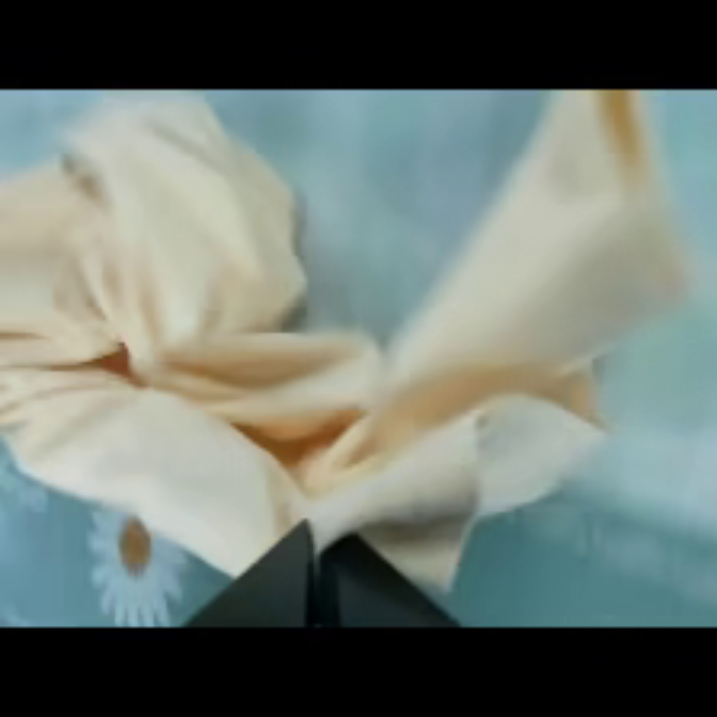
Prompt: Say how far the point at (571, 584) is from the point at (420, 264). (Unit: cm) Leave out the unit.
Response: 17.5

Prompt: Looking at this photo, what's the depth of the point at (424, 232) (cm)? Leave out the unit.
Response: 38.5

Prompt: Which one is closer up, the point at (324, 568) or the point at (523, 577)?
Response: point at (324, 568)

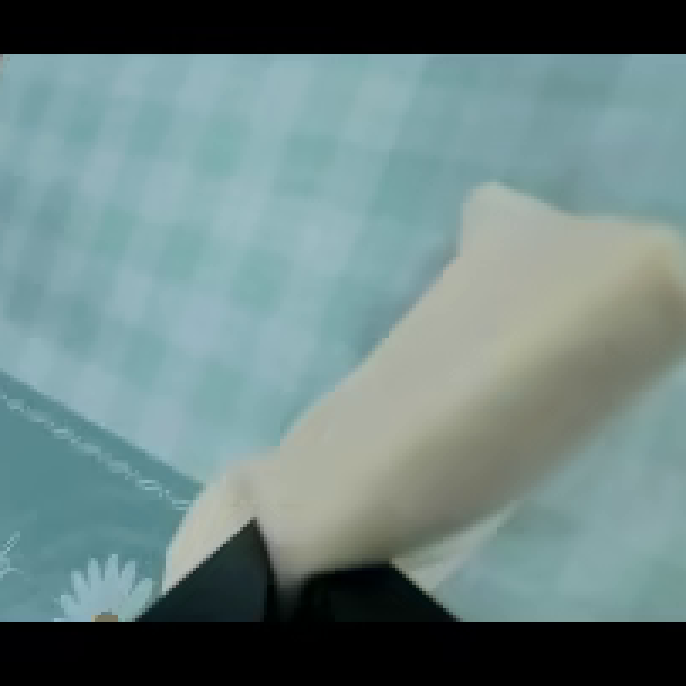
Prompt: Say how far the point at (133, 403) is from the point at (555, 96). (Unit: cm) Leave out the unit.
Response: 35.2

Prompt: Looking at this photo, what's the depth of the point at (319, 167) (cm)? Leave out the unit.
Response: 50.5

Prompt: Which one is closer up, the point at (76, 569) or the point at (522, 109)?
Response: point at (522, 109)

